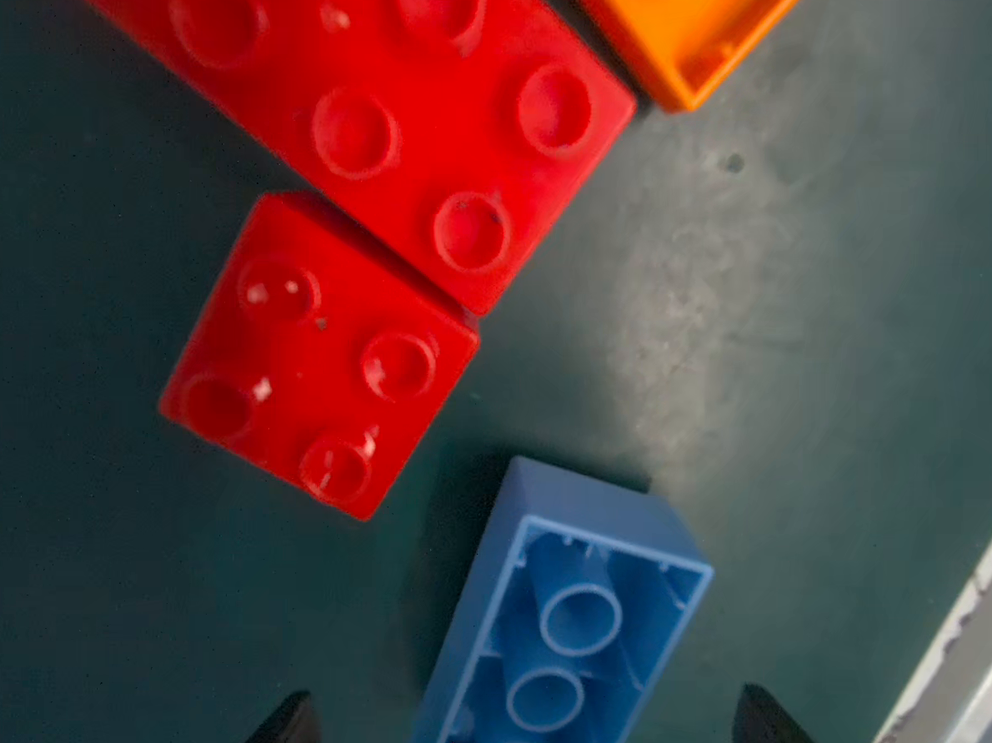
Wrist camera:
What up/down adjustment of the end effector, in its own frame, centers it on the upturned blue lego @ column 559, row 645? Give it in cm. Roughly is fine.
up: 1 cm
